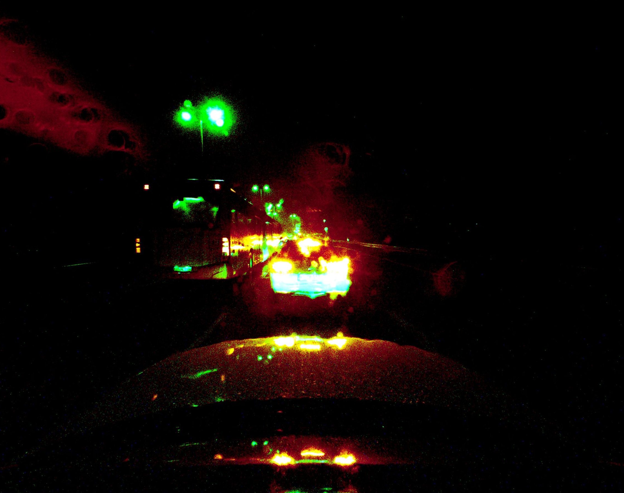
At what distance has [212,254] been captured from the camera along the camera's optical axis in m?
6.99

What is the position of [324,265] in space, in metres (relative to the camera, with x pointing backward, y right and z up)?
(-5.56, 0.26, -0.39)

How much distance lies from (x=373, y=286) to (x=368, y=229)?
101 feet

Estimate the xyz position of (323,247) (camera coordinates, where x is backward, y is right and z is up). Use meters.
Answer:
(-5.71, 0.24, -0.02)

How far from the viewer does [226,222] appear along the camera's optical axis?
7003mm

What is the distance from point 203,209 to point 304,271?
341 centimetres

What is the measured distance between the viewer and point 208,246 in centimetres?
698

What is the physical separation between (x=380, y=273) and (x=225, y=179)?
6.94 meters

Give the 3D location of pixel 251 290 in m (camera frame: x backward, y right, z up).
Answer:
(-7.59, -1.70, -1.23)

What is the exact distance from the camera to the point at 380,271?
37.3 feet

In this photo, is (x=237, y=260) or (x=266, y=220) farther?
(x=266, y=220)

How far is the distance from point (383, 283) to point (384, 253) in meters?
11.7

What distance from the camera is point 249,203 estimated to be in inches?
386

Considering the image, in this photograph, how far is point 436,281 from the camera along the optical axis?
8757 millimetres

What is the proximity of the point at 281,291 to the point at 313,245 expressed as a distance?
1.23 meters

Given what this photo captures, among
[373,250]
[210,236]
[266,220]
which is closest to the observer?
[210,236]

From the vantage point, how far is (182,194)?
269 inches

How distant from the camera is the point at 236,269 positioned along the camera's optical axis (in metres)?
7.54

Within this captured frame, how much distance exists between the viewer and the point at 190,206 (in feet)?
22.4

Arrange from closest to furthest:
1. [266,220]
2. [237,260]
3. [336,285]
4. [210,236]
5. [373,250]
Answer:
[336,285]
[210,236]
[237,260]
[266,220]
[373,250]

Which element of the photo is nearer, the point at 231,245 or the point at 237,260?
the point at 231,245

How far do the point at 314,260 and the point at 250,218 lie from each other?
209 inches

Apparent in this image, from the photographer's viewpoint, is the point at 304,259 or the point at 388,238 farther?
the point at 388,238
